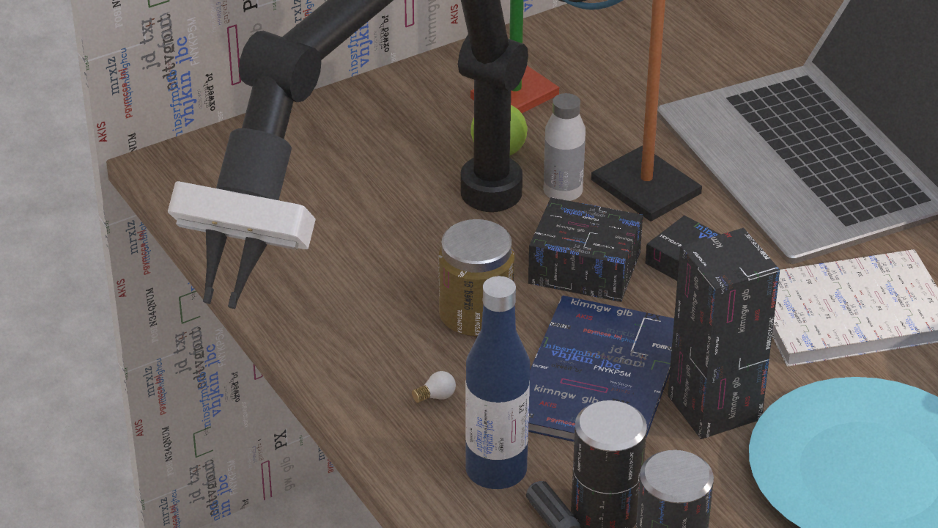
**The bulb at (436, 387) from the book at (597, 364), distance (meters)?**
Approx. 0.17 meters

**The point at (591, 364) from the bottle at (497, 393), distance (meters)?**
Approx. 0.22 meters

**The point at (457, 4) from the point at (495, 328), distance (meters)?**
Approx. 0.76 meters

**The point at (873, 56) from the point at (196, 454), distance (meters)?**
Approx. 1.01 meters

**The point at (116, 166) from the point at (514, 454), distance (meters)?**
Approx. 0.67 meters

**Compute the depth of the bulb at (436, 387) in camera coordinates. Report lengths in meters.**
Approx. 2.24 meters

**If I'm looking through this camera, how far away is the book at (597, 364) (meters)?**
Approx. 2.28 meters

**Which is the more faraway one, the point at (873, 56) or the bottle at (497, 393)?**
The point at (873, 56)

